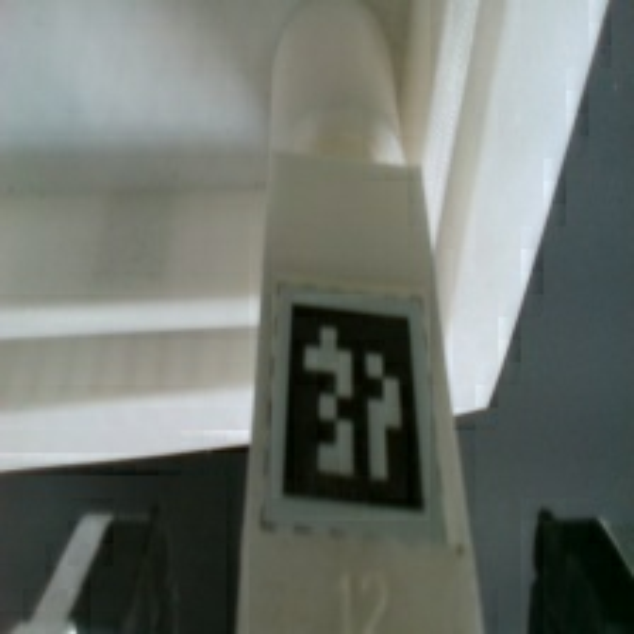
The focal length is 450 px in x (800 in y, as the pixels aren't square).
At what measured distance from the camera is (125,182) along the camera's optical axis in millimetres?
134

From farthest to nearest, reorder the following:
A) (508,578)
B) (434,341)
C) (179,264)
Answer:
(508,578) → (179,264) → (434,341)

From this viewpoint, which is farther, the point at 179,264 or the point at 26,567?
the point at 26,567

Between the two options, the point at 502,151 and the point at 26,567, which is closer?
the point at 502,151

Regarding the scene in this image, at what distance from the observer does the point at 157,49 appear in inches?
4.55

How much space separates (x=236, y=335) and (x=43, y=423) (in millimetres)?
64

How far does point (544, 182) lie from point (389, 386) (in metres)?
0.058

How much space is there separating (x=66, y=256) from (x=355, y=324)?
98mm

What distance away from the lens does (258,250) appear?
13.2 cm

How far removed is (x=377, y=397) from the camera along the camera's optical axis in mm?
70

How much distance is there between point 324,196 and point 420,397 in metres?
0.030

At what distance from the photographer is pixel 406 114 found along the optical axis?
119 mm

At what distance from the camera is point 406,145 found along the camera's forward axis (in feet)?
0.389

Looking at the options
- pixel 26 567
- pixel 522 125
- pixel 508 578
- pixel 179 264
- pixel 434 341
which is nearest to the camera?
pixel 434 341

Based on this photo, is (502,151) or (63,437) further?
(63,437)

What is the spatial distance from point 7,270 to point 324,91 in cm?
9.7

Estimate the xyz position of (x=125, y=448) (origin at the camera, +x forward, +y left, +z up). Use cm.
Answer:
(15.3, 6.7, -2.6)

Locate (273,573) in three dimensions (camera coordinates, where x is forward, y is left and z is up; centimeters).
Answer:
(5.2, 0.6, -1.7)

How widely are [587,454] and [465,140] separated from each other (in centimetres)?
18.3

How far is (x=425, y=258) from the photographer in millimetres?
82

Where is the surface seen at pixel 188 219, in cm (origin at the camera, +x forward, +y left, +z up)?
(13.6, 4.0, 1.6)

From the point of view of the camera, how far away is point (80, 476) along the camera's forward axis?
0.212 meters

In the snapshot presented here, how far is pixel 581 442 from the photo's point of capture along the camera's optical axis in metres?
0.228
